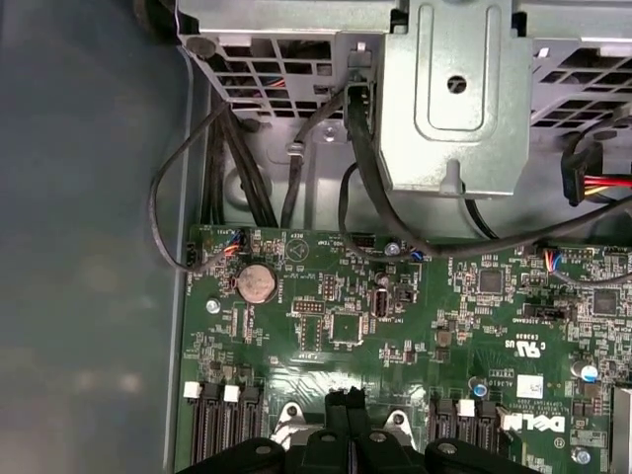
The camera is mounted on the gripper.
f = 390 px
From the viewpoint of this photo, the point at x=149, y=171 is 173 millimetres away.
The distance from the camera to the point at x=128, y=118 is 155 millimetres.
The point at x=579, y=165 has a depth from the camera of 161 millimetres.
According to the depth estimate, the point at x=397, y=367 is 205 millimetres from the camera.
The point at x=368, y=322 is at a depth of 207 millimetres.
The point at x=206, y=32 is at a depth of 136 millimetres.
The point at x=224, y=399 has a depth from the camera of 192 millimetres.
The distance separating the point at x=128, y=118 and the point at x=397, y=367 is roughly 172 millimetres.
